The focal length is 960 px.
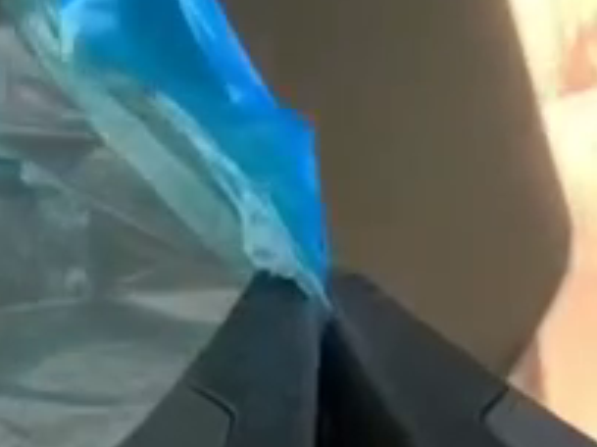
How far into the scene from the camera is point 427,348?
8.5cm

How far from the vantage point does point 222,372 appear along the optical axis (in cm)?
7.8

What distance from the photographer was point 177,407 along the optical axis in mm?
72

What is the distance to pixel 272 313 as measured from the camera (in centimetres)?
9.1

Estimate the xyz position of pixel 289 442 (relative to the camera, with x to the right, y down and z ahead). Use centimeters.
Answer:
(-0.1, 1.5, 6.8)

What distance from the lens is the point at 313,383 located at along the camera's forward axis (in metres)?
0.079

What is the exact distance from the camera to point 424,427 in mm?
71

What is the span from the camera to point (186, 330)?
12.1 centimetres

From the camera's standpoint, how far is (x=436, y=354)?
0.275 feet

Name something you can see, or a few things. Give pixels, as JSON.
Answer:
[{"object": "teal-green bag", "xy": [166, 119]}]

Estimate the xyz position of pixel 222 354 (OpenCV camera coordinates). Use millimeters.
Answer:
(-7, 11, 81)
